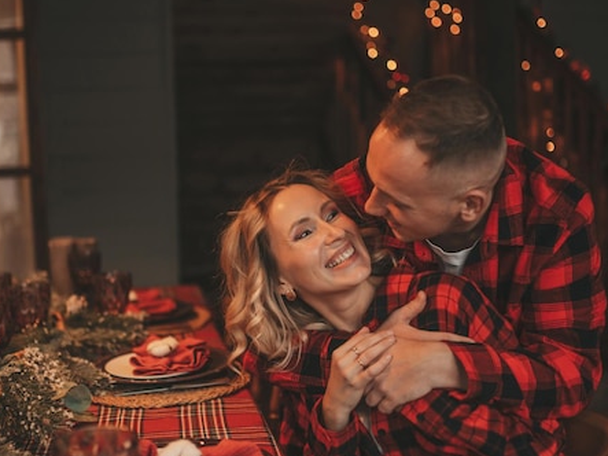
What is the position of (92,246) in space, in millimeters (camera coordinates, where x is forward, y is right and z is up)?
(2831, -616, -54)

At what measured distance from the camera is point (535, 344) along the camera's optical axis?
5.41ft

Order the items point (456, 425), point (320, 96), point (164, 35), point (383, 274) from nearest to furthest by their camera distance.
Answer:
point (456, 425) < point (383, 274) < point (164, 35) < point (320, 96)

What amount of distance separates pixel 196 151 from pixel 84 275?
5200 millimetres

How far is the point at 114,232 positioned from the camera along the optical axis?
4.97 metres

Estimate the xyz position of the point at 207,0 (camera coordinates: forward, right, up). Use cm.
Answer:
(699, -69, 162)

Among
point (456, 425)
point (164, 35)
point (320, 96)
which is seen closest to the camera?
point (456, 425)

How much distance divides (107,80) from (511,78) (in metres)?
2.16

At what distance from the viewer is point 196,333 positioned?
257 cm

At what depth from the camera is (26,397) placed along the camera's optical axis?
61.5 inches

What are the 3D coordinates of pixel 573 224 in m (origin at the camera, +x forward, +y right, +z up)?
(1.63, 0.45, 0.01)

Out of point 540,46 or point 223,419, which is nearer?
point 223,419

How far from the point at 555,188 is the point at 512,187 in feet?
0.23

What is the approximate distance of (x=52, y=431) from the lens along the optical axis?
5.13 feet

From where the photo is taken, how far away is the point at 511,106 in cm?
367

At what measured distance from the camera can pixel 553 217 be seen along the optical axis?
5.38ft

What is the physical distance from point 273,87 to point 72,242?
16.4 feet

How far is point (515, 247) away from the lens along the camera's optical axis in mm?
1683

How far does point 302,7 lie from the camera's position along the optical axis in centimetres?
712

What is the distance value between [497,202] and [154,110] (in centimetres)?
349

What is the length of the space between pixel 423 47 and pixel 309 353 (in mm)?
5970

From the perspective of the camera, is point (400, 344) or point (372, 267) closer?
point (400, 344)

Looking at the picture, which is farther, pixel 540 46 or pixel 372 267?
pixel 540 46
